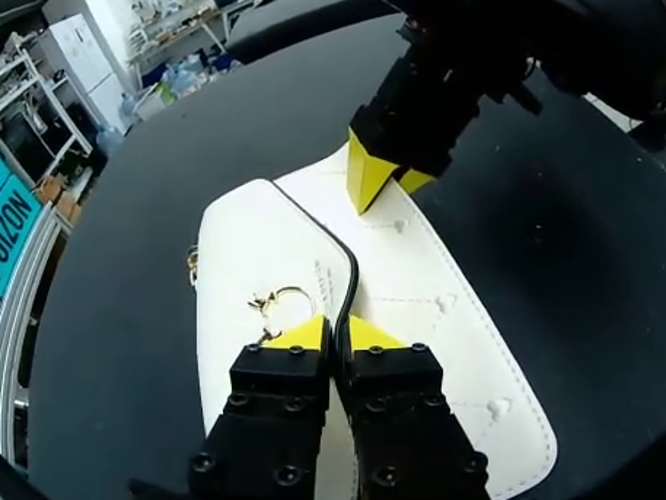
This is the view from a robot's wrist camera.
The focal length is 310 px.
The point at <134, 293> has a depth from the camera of two hundred forty-four millimetres.
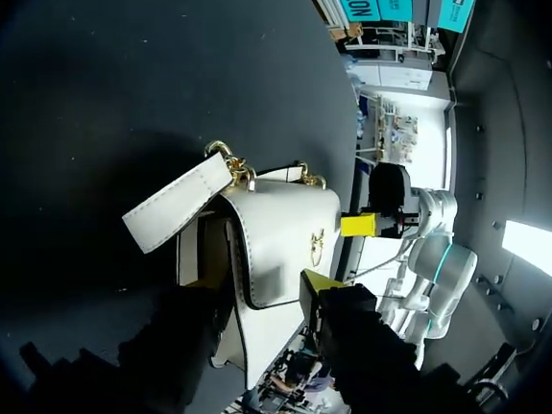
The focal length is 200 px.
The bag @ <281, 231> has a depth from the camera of one hundred twenty-two millimetres.
